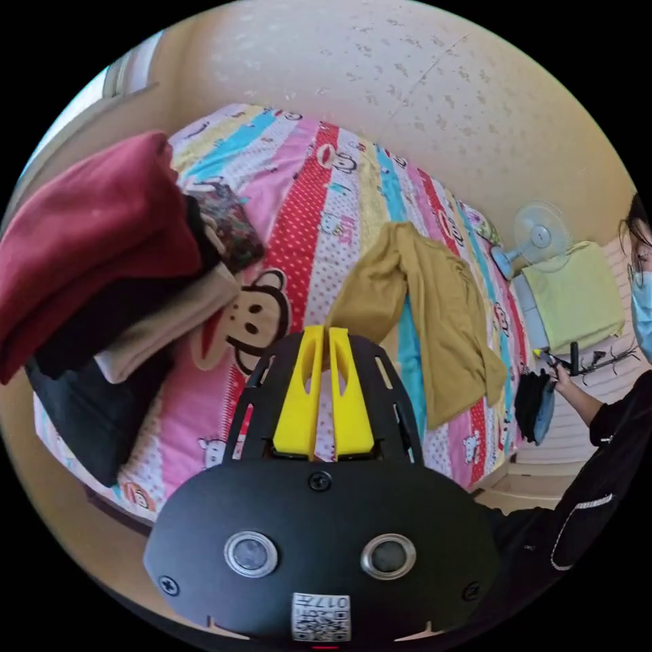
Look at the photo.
Is pixel (x=432, y=218) nearer the camera than pixel (x=480, y=399), or is it the reverse? pixel (x=480, y=399)
How far is pixel (x=206, y=415) from me, looking through this camera? Measure in inches. Just the number. 7.9
Report the depth value at pixel (x=382, y=175). Measure in inches. Just the number. 20.4
